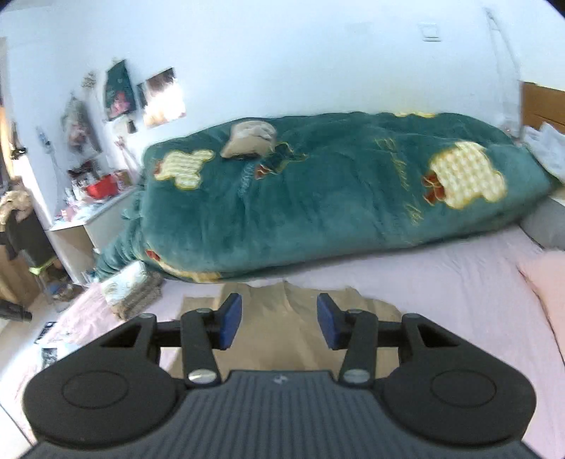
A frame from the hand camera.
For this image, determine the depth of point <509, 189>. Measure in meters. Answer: about 0.464 meters
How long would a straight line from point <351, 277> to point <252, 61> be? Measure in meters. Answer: about 1.009 meters
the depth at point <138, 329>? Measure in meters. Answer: about 0.079 meters
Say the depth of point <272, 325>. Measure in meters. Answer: about 0.454 meters
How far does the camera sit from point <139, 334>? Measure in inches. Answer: about 2.9 inches
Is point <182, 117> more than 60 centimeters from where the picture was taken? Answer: yes
